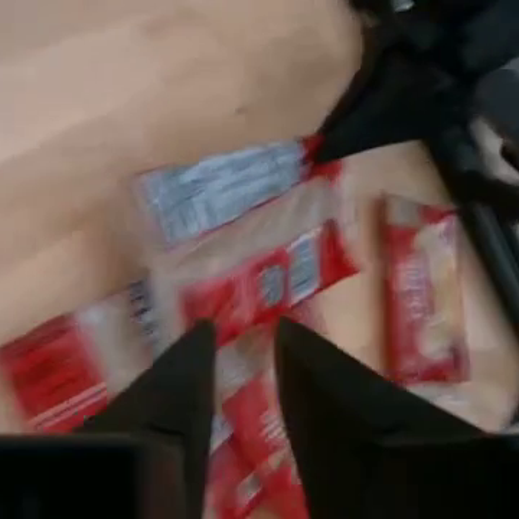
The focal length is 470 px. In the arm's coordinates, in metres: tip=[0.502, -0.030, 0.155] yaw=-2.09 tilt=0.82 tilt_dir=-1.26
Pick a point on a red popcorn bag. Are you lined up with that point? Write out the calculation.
Red popcorn bag: at (427, 351)
Spot straight below the gripper: (50, 358)
Gap right in the picture ≈ 0.302 m
Gap up in the picture ≈ 0.007 m
Picture right, in the arm's axes = (cos(yaw), sin(yaw)) = (cos(-2.09), sin(-2.09)) = (-0.496, -0.868)
Picture up, in the arm's axes = (-sin(yaw), cos(yaw)) = (0.868, -0.496)
Move = gap right · picture right + gap up · picture up = 0.302 · (-0.496, -0.868) + 0.007 · (0.868, -0.496) = (-0.144, -0.266) m
New position = tip + move = (0.502, -0.030) + (-0.144, -0.266) = (0.358, -0.296) m
Length of the move = √((-0.144)² + (-0.266)²) = 0.302 m
Lined up (within 0.02 m)? 0.302 ≥ 0.02, so no
